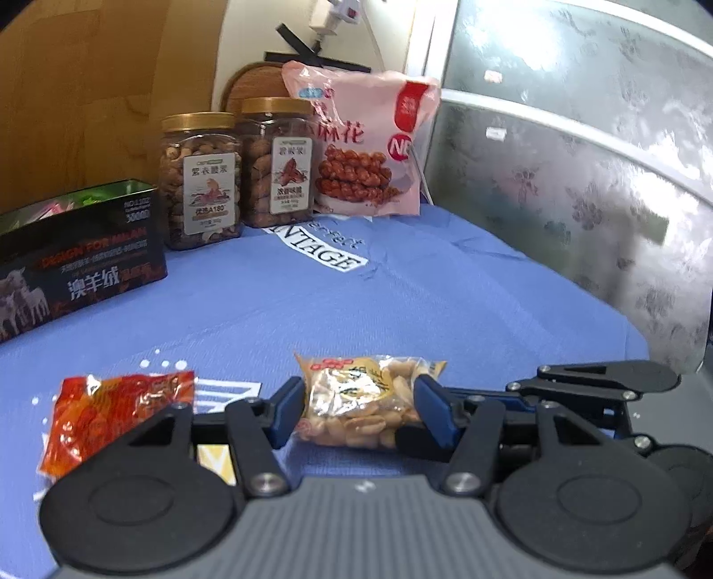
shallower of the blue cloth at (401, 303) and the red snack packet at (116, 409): red snack packet
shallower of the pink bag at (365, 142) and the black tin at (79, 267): black tin
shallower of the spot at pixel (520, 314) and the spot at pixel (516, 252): spot at pixel (520, 314)
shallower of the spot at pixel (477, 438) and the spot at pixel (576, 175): spot at pixel (477, 438)
